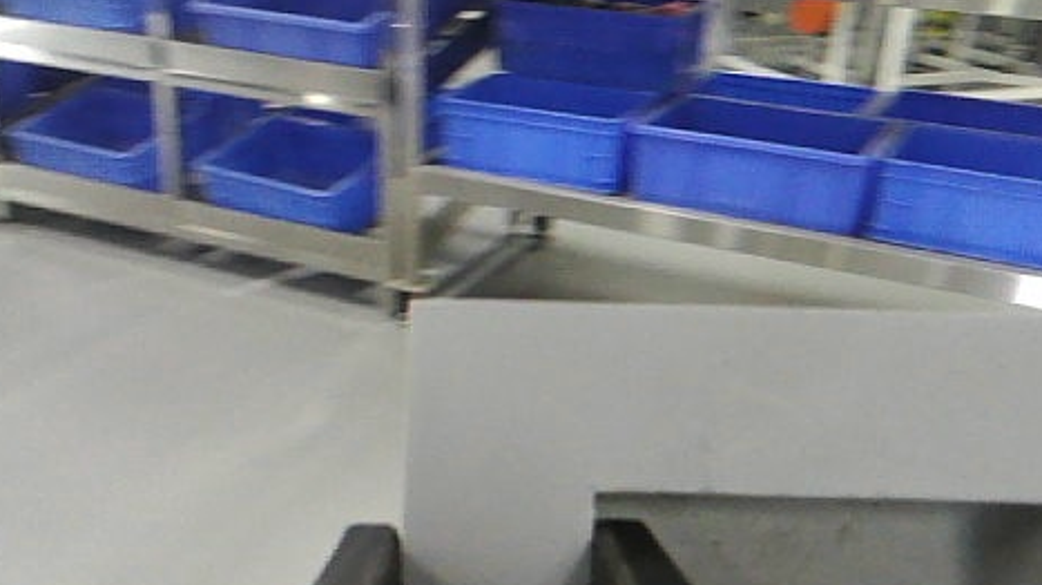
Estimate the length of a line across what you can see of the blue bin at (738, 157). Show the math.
True span ≈ 47.5 cm
Endpoints: (633, 140), (873, 179)
Span in pixels = √((873 − 633)² + (179 − 140)²) = 243 px
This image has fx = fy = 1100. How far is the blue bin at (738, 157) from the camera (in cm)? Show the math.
Depth = focal length × true span / span in pixels = 1100 × 47.5 / 243 = 215.0 cm
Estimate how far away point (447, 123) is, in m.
2.429
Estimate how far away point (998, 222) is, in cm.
203.0
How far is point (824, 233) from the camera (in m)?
2.164
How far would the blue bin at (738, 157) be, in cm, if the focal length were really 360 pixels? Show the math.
Depth = focal length × true span / span in pixels = 360 × 47.5 / 243 = 70.4 cm
